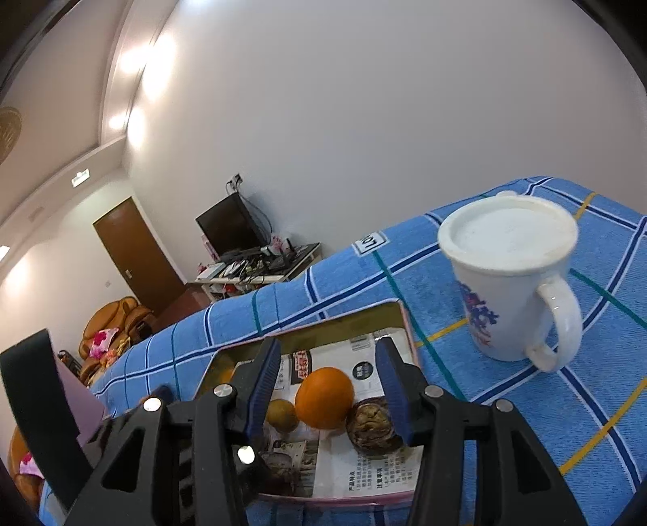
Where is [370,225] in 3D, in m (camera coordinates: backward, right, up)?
(-1.297, 0.235, 0.287)

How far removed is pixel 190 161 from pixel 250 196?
0.811 meters

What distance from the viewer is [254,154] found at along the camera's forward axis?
1.408m

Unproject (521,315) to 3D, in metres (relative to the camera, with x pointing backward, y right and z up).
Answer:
(-0.111, 0.114, -0.021)

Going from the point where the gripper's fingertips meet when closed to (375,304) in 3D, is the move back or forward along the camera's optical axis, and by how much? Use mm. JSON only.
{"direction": "forward", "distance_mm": 73}

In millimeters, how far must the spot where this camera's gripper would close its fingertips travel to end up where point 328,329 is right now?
91

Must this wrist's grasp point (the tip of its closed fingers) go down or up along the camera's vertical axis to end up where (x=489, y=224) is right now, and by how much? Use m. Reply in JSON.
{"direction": "up", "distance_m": 0.074}

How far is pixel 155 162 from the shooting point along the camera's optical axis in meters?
2.174

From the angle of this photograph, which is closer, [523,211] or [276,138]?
[523,211]

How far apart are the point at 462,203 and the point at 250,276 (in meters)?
1.490

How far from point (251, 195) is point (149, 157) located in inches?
74.88

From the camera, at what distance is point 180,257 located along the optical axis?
11.211 feet

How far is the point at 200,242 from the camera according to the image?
261.6 centimetres

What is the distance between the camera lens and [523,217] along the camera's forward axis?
12.7cm

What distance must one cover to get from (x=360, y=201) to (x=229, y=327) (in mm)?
1102

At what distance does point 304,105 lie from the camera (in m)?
1.028

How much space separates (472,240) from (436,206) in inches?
40.26

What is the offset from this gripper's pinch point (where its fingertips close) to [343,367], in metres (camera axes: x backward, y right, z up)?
(-0.086, 0.015, -0.043)

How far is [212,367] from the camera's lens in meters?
0.228

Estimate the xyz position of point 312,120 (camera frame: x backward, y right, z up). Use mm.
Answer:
(-1067, -70, 797)

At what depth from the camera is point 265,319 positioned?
270 millimetres

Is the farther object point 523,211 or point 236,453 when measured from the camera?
point 523,211

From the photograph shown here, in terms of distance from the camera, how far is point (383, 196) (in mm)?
1148

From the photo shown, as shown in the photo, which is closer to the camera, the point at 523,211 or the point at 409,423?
the point at 409,423

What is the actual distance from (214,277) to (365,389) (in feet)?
6.945

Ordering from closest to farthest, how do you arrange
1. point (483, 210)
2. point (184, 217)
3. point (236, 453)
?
point (236, 453) → point (483, 210) → point (184, 217)

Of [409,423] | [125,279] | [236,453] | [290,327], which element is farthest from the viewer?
[125,279]
